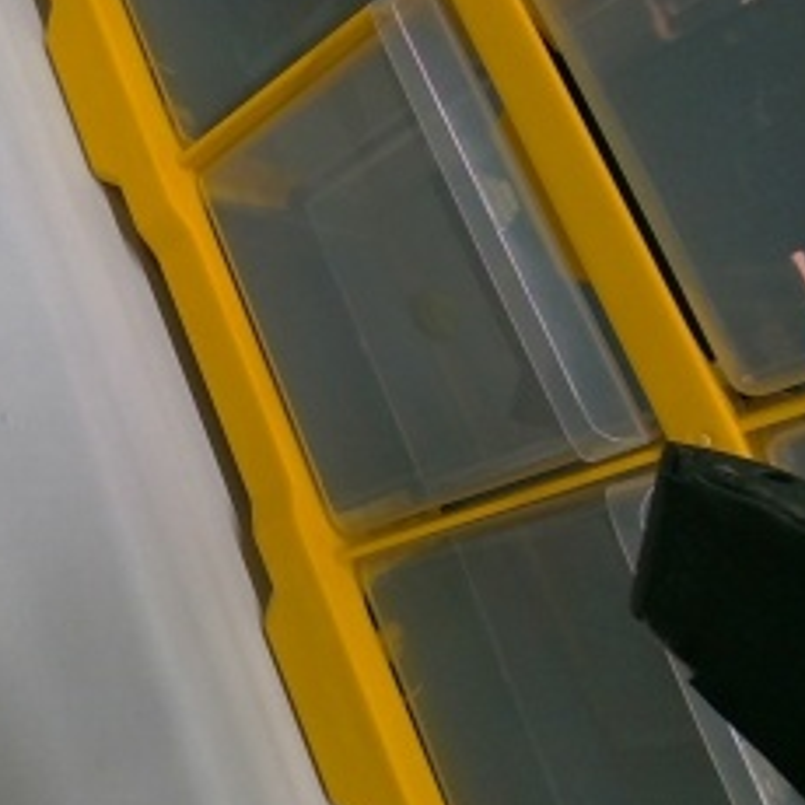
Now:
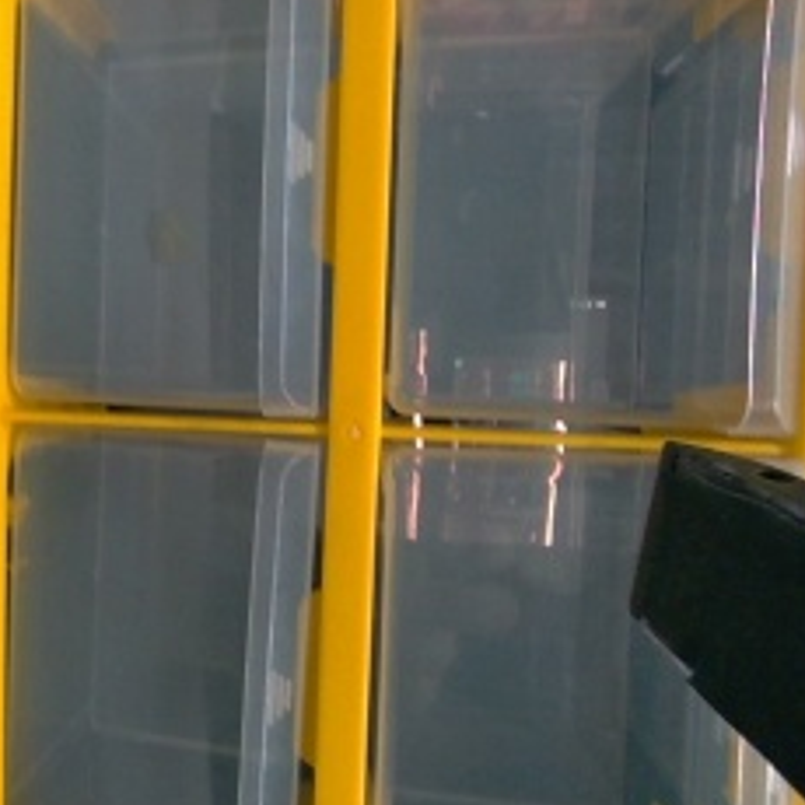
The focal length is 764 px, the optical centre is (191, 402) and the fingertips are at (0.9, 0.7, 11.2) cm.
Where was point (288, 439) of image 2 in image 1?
[630, 476]
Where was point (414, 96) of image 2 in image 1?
[591, 76]
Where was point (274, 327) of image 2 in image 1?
[555, 371]
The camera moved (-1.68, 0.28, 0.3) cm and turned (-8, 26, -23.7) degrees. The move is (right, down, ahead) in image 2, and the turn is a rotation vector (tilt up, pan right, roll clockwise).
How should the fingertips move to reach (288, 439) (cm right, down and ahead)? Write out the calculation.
Same point in image 1: (630, 476)
Lens distortion: small
With the camera's turn undone = (630, 476) rotated by (8, -26, 23.7) degrees = (213, 449)
Disparity in x = 213 - 288 = -75 px
Pixels from centre = 213 - 191 = 22 px
Depth = (focal length * move right - pixels from centre * move ahead) / disparity = (764 * (-1.68) - 22 * 0.3) / (-75) = (-1283.52 - 6.6) / (-75) = -1290.12 / (-75) = 17.2 cm
Right of the camera = (x - centre x) * depth / focal length = (288 - 191) * 17.2 / 764 = 2.2 cm
Down from the camera = (y - centre y) * depth / focal length = (439 - 402) * 17.2 / 764 = 0.8 cm
Offset = (right, down, depth) - fingertips = (2.2, 0.8, 17.2) - (0.9, 0.7, 11.2) = (1.3, 0.1, 6.0) cm
Between the fingers? no
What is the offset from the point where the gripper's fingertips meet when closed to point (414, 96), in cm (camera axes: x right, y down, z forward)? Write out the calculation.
Same point in image 1: (591, 76)
Lens distortion: small
With the camera's turn undone = (591, 76) rotated by (8, -26, 23.7) degrees = (335, 112)
Disparity in x = 335 - 414 = -79 px
Pixels from centre = 335 - 191 = 144 px
Depth = (focal length * move right - pixels from centre * move ahead) / disparity = (764 * (-1.68) - 144 * 0.3) / (-79) = (-1283.52 - 43.2) / (-79) = -1326.72 / (-79) = 16.8 cm
Right of the camera = (x - centre x) * depth / focal length = (414 - 191) * 16.8 / 764 = 4.9 cm
Down from the camera = (y - centre y) * depth / focal length = (96 - 402) * 16.8 / 764 = -6.7 cm
Offset = (right, down, depth) - fingertips = (4.9, -6.7, 16.8) - (0.9, 0.7, 11.2) = (4.0, -7.4, 5.6) cm
Between the fingers? no
